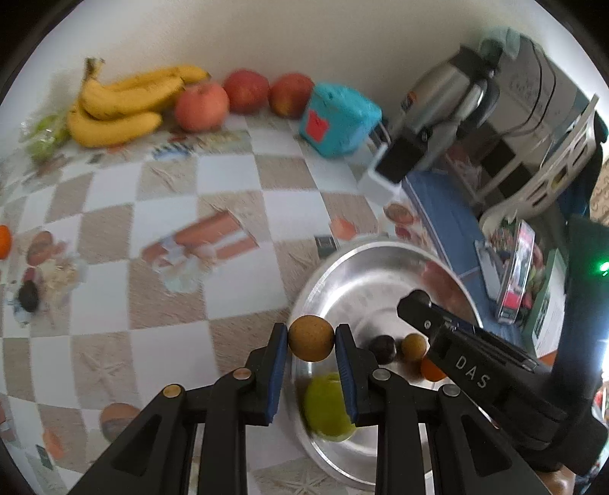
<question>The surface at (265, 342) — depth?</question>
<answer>The picture puts the surface at (265, 342) at a depth of 17.0 cm.</answer>
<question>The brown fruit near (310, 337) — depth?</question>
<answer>The picture puts the brown fruit near (310, 337) at a depth of 11.5 cm.</answer>
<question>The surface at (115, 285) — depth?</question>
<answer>The picture puts the surface at (115, 285) at a depth of 14.3 cm.</answer>
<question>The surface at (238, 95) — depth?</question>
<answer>The picture puts the surface at (238, 95) at a depth of 24.9 cm.</answer>
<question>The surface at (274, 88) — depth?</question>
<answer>The picture puts the surface at (274, 88) at a depth of 27.3 cm.</answer>
